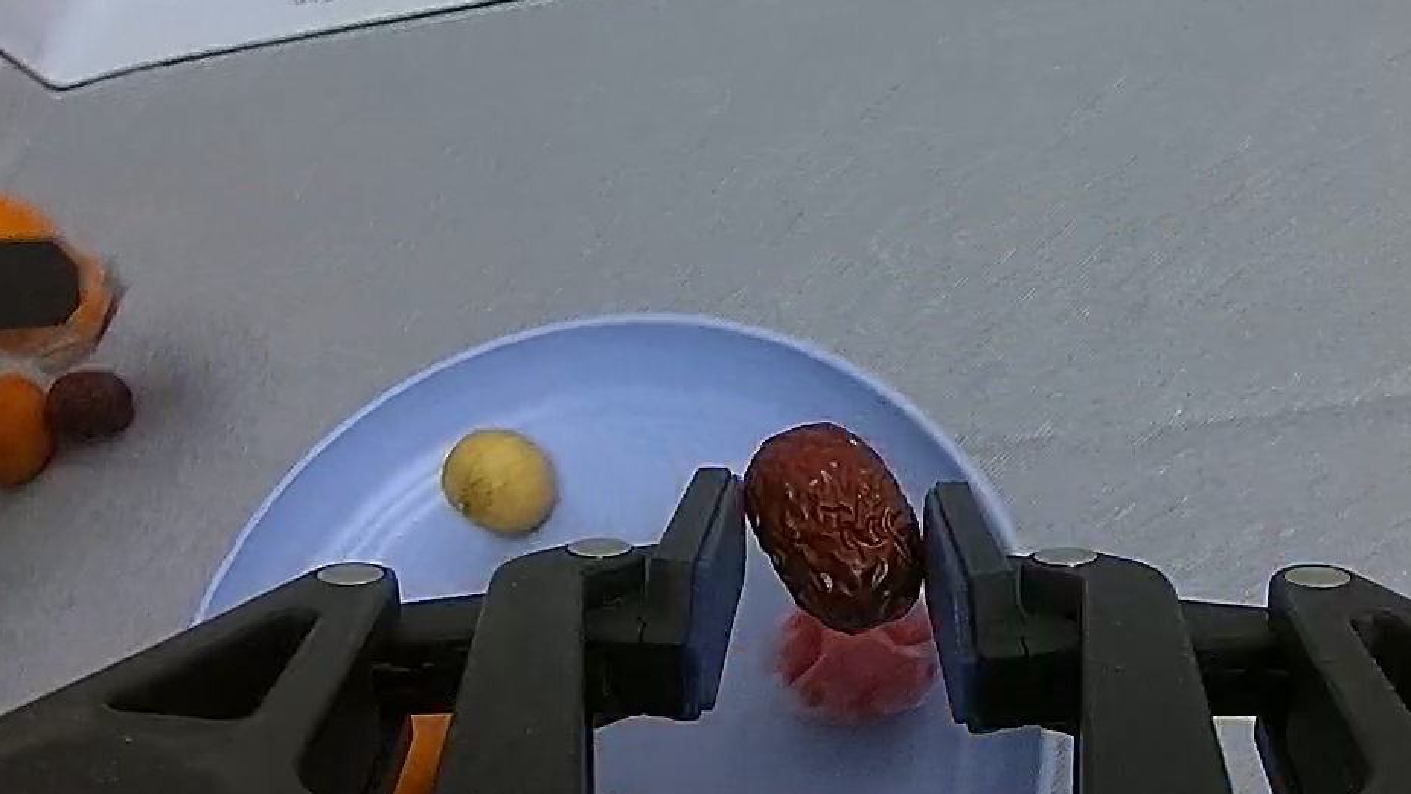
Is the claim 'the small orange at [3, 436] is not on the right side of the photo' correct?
yes
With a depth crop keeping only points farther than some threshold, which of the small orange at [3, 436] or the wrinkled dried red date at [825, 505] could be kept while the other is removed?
the small orange
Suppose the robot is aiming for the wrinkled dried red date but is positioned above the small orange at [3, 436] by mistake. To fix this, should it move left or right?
right
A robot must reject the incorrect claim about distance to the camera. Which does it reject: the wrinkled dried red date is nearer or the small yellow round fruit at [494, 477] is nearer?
the small yellow round fruit is nearer
